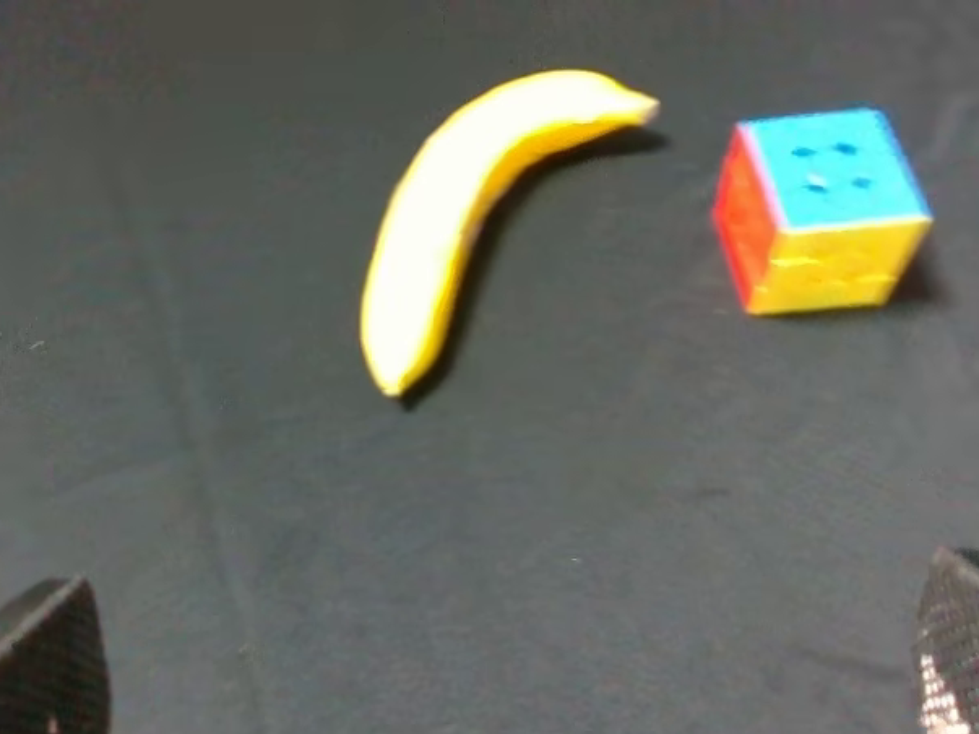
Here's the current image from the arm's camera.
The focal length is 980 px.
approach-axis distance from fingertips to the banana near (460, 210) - 298 millimetres.
